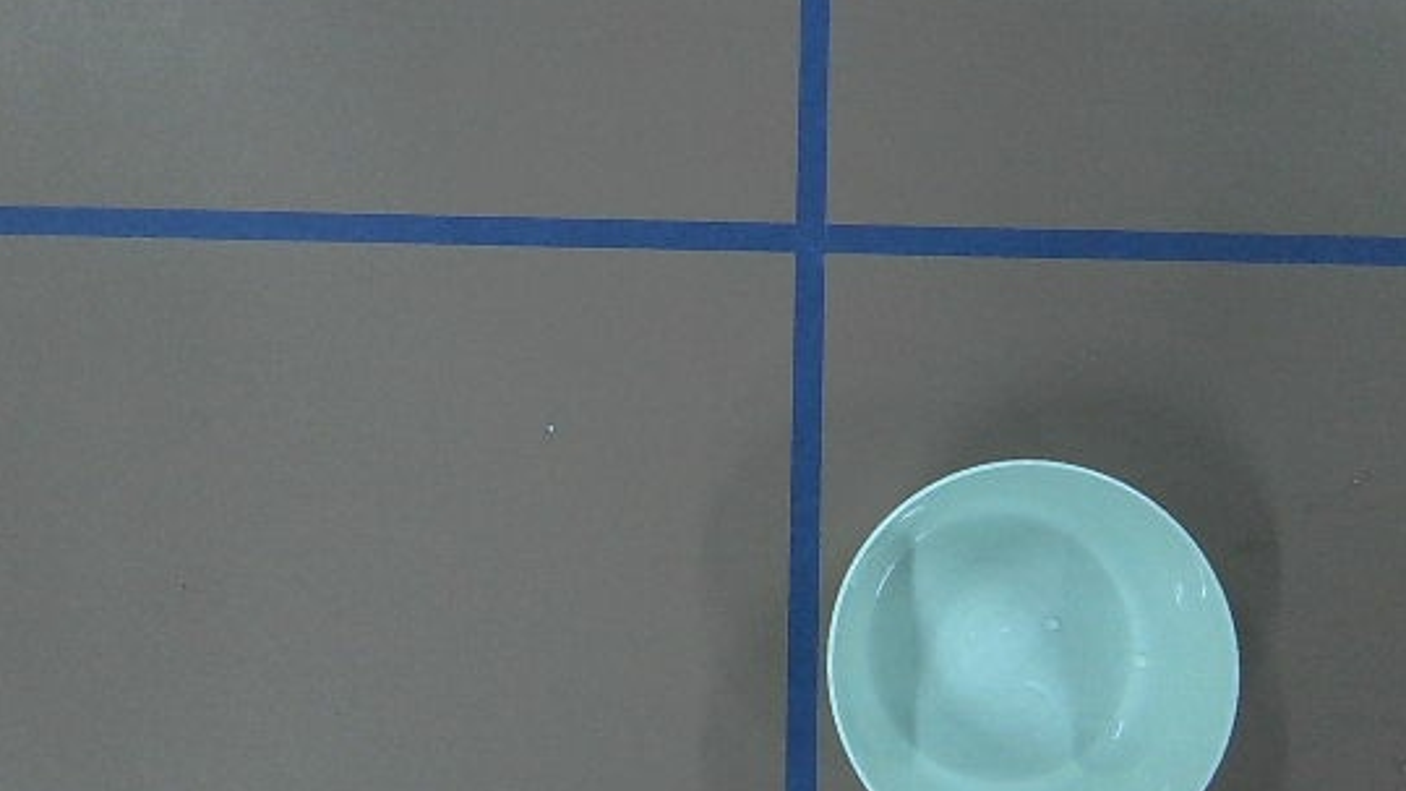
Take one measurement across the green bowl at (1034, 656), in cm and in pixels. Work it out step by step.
Physical span ≈ 12.3 cm
Opposite edges: (828, 668), (1237, 668)
Apparent span = 1237 - 828 = 409 px
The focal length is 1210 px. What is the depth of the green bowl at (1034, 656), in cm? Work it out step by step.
Depth = focal length × physical span / apparent span = 1210 × 12.3 / 409 = 36.4 cm
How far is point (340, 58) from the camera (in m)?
0.42
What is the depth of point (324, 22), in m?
0.42
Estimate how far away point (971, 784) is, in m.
0.39
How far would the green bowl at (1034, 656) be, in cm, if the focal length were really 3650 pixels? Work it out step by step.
Depth = focal length × physical span / apparent span = 3650 × 12.3 / 409 = 109.8 cm
